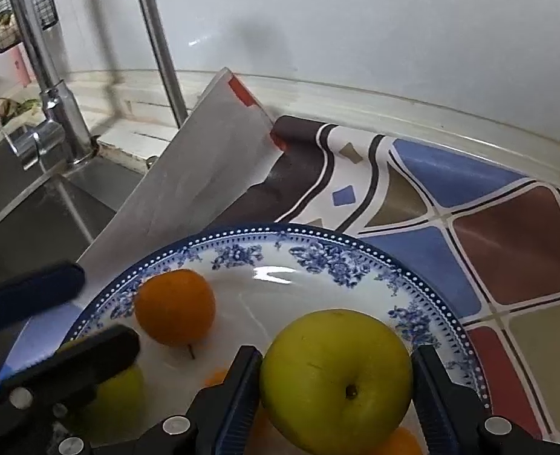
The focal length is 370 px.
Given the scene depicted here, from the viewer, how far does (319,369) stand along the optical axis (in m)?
0.089

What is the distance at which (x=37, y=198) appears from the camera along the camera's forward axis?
15.44 inches

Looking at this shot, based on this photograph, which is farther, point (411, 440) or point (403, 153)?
point (403, 153)

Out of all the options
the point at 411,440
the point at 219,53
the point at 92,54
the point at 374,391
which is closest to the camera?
the point at 374,391

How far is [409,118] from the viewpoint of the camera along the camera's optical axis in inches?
8.74

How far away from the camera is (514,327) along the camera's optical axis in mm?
153

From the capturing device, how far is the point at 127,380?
0.465 feet

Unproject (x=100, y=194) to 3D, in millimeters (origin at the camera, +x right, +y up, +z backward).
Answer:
(-185, 36, -351)

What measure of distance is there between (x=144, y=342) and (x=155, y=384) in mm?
26

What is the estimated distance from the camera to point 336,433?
84mm

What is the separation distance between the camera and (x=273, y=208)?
9.77 inches

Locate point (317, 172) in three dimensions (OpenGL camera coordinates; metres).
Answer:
(0.026, 0.039, -0.261)

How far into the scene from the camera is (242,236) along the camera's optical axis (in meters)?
0.218

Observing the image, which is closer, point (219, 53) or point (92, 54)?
point (219, 53)

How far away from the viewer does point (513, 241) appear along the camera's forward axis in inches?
7.12

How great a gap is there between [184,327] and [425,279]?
0.125 metres

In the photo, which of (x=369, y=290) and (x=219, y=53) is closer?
(x=369, y=290)

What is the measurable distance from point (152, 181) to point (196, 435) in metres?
0.161

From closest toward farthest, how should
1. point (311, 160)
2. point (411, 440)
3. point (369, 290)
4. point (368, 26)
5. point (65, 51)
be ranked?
1. point (411, 440)
2. point (369, 290)
3. point (368, 26)
4. point (311, 160)
5. point (65, 51)

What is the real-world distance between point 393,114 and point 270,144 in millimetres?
91

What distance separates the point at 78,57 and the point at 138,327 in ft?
1.621

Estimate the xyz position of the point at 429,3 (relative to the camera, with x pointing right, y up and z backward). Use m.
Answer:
(0.076, 0.126, -0.168)

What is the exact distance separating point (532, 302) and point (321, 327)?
5.34 inches
